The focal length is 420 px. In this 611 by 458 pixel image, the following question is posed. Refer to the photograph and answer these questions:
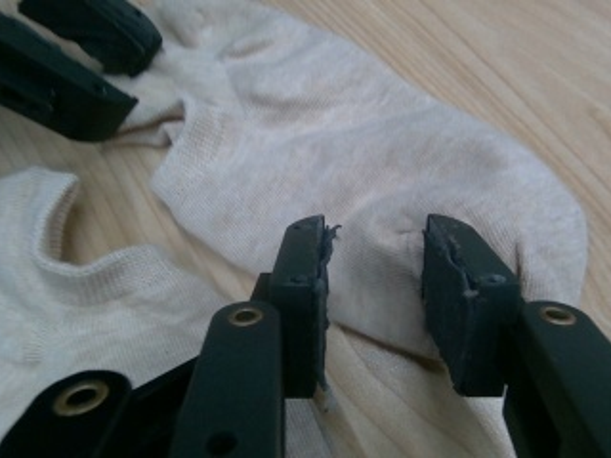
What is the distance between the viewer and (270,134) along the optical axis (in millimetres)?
140

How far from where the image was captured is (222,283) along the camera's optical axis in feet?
0.409

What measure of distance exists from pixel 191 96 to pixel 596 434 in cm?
14.7

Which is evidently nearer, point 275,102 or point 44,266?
point 44,266

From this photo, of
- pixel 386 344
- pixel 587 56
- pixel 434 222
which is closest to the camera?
pixel 434 222

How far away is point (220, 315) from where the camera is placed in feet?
0.226

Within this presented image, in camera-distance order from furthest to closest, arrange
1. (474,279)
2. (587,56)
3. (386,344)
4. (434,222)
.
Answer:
(587,56), (386,344), (434,222), (474,279)

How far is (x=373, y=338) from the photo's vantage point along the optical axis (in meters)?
0.110

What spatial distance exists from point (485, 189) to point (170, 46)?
0.136 m

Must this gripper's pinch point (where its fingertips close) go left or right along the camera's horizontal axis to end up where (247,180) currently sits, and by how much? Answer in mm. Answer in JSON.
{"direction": "left", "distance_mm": 37}

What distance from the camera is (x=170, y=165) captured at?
0.451 ft

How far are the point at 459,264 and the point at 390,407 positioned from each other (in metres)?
0.049

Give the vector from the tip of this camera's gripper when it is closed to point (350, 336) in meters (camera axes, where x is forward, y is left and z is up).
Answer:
(0.000, 0.007, -0.023)

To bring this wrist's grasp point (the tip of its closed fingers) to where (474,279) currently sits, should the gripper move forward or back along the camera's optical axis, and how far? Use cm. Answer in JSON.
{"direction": "back", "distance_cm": 4.4}

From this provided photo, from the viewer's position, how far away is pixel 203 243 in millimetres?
131

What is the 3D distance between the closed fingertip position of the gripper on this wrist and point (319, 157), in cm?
3.5

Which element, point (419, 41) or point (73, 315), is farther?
point (419, 41)

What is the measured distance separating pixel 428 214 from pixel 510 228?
0.018 meters

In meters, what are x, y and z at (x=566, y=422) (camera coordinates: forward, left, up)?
(0.049, -0.033, -0.025)

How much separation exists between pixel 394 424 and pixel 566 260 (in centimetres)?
5.6

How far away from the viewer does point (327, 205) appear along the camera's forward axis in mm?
108

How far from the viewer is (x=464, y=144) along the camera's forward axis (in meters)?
0.100

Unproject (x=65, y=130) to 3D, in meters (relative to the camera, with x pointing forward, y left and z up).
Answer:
(0.135, 0.074, 0.030)

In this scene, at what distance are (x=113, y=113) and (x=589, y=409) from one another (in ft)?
0.457

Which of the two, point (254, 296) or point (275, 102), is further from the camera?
point (275, 102)

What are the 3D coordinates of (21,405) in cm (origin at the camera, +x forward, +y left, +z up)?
(11.9, 7.6, -4.8)

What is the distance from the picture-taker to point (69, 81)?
123mm
